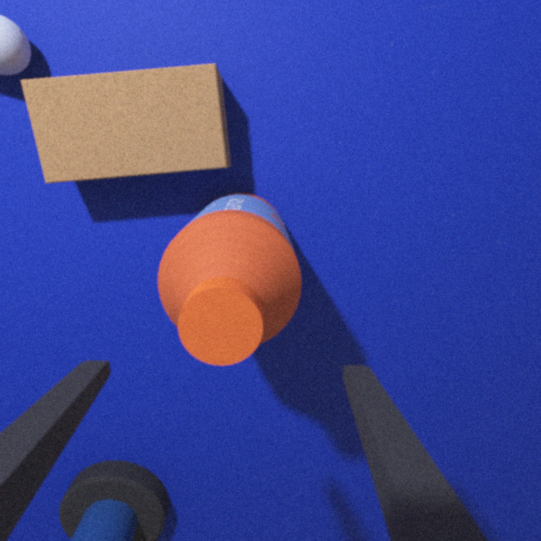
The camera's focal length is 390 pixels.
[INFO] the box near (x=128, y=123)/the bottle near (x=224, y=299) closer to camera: the bottle
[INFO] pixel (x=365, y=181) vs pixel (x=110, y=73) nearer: pixel (x=110, y=73)
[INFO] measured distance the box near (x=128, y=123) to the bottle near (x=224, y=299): 14.9 centimetres
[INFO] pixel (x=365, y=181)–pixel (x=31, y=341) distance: 28.4 centimetres
